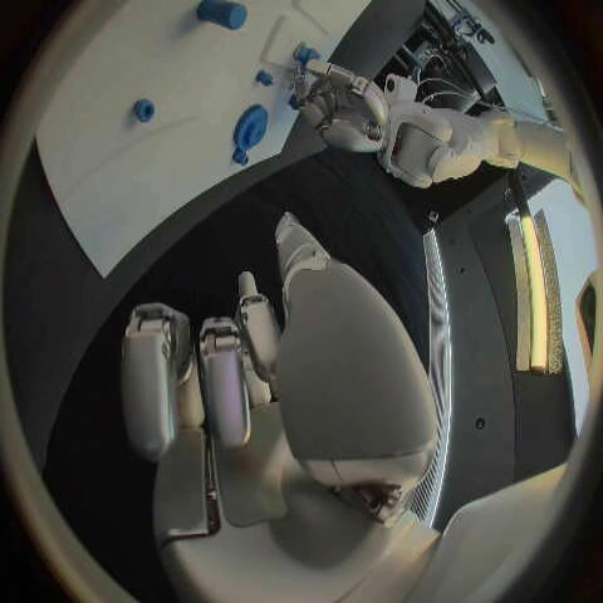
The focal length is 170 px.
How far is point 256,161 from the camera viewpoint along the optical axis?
299 millimetres

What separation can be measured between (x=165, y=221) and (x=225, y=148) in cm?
12.4

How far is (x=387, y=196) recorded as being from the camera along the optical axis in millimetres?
1746

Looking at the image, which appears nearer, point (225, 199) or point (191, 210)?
point (191, 210)

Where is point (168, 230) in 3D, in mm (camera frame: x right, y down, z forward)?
(-206, -92, 217)

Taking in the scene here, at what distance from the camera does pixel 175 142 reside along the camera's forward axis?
0.389 ft

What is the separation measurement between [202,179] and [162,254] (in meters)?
0.125

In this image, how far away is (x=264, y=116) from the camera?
18.8 cm

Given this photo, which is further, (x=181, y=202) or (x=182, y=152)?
(x=181, y=202)

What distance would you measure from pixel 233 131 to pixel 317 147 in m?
0.513

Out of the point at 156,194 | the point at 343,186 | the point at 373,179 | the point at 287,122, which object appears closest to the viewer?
the point at 156,194

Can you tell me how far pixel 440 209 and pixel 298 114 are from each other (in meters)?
2.878

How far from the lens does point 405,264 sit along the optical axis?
1.465 m

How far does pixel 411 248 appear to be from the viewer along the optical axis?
170.8 cm

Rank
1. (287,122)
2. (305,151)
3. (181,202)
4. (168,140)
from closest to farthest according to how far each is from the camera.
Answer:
(168,140) → (181,202) → (287,122) → (305,151)

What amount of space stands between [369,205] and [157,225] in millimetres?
1615

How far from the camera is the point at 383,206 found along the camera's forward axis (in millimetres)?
1567

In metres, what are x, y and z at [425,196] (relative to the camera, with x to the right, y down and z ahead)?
(1.998, -1.311, 1.985)

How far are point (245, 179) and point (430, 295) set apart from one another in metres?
2.144

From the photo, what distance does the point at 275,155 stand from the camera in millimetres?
343

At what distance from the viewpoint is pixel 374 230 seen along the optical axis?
4.260ft

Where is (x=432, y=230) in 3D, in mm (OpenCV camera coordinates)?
(2131, -895, 2053)

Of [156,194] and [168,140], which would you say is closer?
[168,140]
